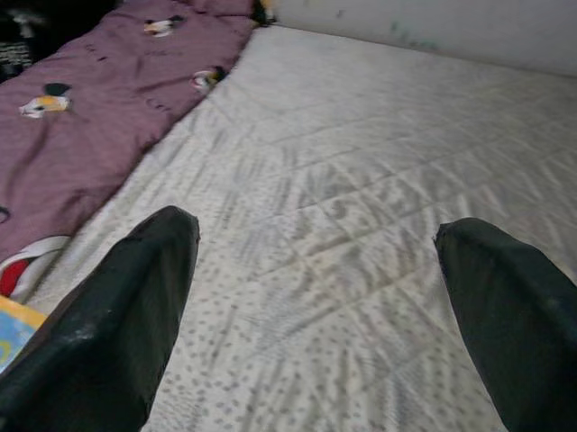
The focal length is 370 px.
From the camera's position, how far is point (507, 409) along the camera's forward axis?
0.07 meters

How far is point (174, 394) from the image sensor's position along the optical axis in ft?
1.29

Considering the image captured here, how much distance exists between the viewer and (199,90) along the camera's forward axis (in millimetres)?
849

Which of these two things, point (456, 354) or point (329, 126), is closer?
point (456, 354)

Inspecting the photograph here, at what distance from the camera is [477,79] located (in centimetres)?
109.8

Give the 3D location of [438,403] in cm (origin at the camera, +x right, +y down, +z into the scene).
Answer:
(16.7, 21.5, 40.9)

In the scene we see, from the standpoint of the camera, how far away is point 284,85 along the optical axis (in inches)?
36.86

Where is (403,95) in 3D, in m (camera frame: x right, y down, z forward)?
(0.299, -0.306, 0.964)

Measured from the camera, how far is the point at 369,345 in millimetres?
452

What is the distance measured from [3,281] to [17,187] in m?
0.18

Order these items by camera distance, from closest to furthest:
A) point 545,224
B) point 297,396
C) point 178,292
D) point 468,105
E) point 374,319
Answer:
point 178,292
point 297,396
point 374,319
point 545,224
point 468,105

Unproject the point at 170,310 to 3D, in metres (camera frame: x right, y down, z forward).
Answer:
(-0.026, 0.022, 0.081)

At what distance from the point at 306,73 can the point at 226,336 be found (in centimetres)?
78.4

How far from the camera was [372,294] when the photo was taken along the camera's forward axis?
0.51 metres

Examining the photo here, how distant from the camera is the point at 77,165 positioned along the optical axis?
0.61 metres

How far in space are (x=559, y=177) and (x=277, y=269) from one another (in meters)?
0.65

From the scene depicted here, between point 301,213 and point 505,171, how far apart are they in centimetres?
46.3

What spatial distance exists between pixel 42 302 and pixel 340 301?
38.1 centimetres

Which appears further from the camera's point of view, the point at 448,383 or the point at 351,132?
the point at 351,132

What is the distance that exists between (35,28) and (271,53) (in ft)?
2.35

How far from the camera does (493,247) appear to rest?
0.257 ft

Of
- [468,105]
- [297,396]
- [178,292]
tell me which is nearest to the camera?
[178,292]

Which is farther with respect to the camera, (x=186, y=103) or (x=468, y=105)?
(x=468, y=105)
